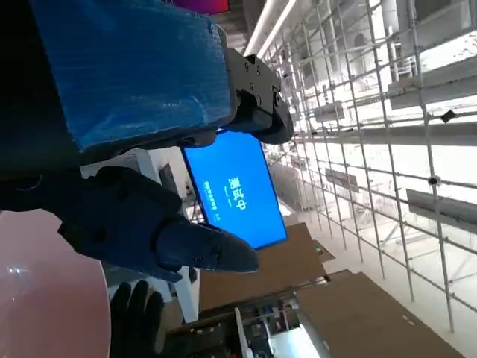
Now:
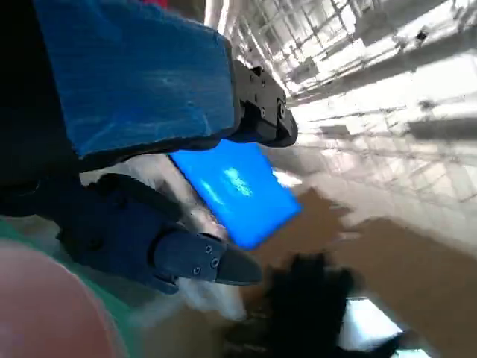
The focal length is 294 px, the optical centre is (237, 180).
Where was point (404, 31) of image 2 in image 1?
[433, 107]
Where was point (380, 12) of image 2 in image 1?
[416, 81]
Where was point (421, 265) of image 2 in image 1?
[384, 332]
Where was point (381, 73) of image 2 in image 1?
[401, 137]
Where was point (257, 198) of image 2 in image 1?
[250, 214]
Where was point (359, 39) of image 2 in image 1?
[389, 100]
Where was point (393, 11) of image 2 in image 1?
[429, 84]
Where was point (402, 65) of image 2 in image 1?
[423, 136]
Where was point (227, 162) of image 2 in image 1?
[234, 171]
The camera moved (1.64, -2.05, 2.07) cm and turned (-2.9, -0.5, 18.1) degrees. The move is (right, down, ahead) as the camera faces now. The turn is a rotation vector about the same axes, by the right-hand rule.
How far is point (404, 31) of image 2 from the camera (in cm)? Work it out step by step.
Same point in image 1: (433, 107)
Lens distortion: small
With the camera's turn undone = (433, 107) rotated by (2.9, 0.5, -18.1) degrees = (405, 31)
Parallax in x = 405 - 404 = 1 px, too small to triangulate
Estimated depth ≈ 244.6 cm
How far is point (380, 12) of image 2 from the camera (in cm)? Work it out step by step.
Same point in image 1: (416, 81)
Lens distortion: small
With the camera's turn undone = (416, 81) rotated by (2.9, 0.5, -18.1) degrees = (381, 11)
Parallax in x = 381 - 380 = 1 px, too small to triangulate
Estimated depth ≈ 254.6 cm
